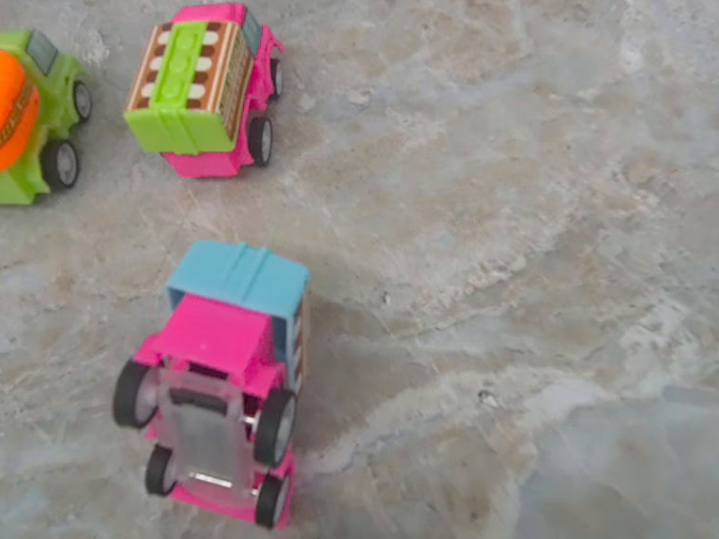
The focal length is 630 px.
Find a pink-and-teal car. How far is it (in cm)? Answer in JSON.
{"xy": [209, 382], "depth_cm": 11.0}
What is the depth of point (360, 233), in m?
0.170
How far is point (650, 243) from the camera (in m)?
0.165
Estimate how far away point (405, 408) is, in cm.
14.7
